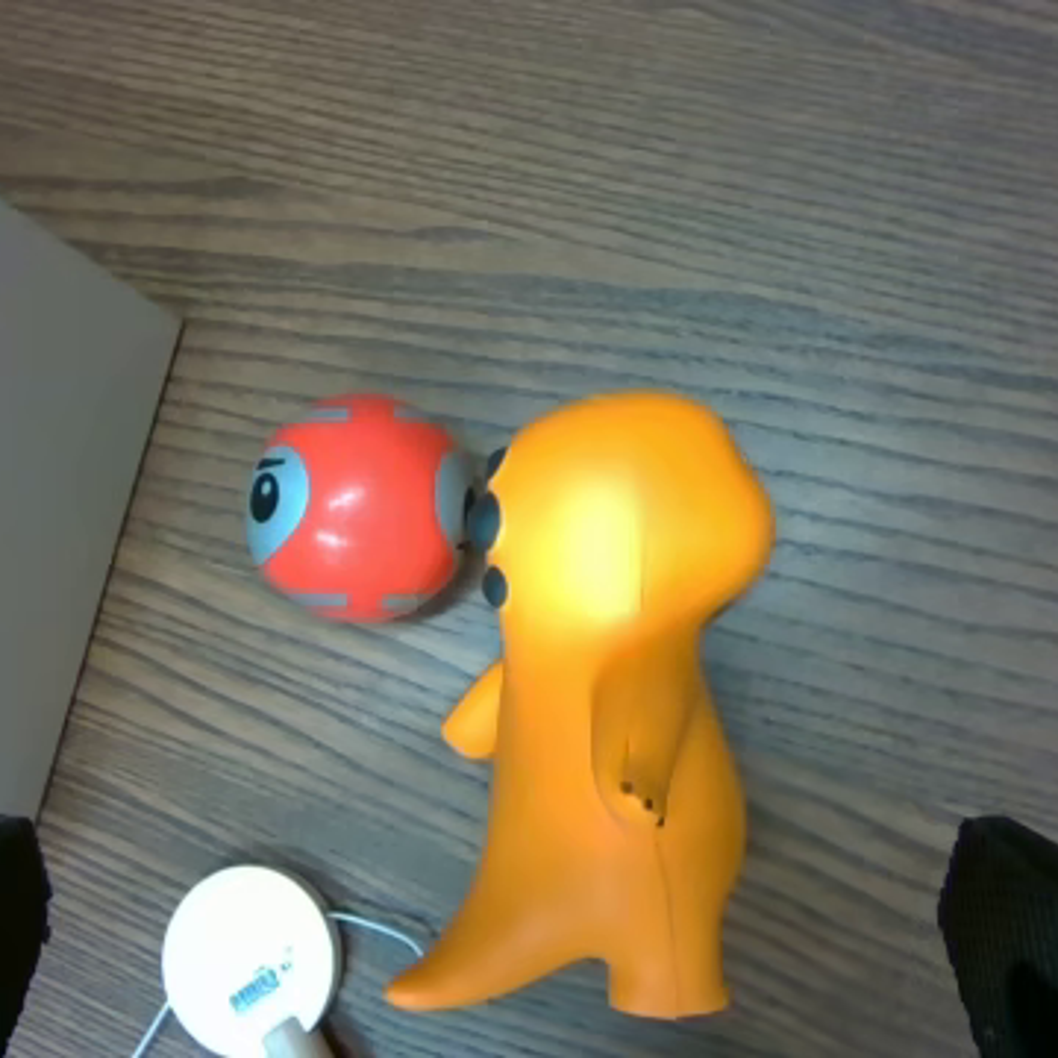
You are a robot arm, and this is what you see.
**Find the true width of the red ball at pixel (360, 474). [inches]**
2.1

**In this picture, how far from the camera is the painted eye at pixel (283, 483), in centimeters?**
22.8

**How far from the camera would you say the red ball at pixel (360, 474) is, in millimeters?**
226

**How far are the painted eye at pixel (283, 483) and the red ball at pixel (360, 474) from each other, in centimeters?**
1.9

